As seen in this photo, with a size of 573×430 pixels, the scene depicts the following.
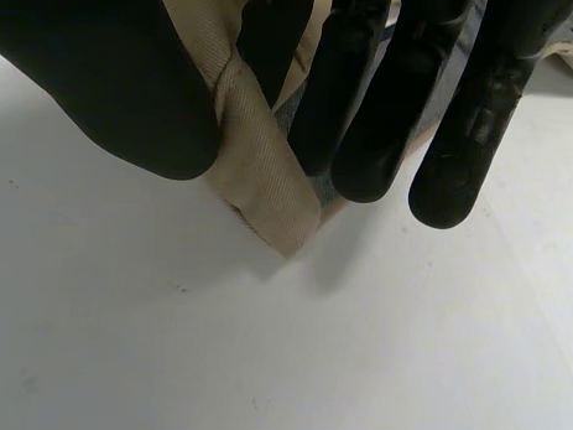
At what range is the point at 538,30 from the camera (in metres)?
0.107

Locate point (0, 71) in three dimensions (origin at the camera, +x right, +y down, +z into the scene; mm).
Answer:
(-76, -38, 129)

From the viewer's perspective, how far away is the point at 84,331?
12.0cm

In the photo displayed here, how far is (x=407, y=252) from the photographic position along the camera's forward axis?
0.176 metres

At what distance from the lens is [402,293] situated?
16.9cm

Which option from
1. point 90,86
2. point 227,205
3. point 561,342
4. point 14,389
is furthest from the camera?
point 561,342

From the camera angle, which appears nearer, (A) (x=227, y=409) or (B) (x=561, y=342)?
(A) (x=227, y=409)

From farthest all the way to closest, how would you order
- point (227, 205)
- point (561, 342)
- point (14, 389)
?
point (561, 342), point (227, 205), point (14, 389)

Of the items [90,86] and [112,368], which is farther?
[112,368]

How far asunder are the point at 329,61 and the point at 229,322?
0.079 metres

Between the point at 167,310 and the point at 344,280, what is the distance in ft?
0.193

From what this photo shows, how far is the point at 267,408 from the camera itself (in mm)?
134

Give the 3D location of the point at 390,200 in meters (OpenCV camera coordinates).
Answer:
(0.038, -0.005, 0.180)

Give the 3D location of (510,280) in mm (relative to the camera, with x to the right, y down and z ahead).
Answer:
(91, 27, 197)

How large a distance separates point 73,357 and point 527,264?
17.8 centimetres

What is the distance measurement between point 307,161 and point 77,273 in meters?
0.068

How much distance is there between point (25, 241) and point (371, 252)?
106 millimetres

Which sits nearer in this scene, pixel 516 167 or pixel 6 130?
pixel 6 130

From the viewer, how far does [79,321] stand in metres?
0.120

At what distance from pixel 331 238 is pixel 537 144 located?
14.1 centimetres

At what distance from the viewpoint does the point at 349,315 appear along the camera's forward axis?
15.6 cm

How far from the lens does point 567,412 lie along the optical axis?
189mm

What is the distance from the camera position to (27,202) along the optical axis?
0.123 meters
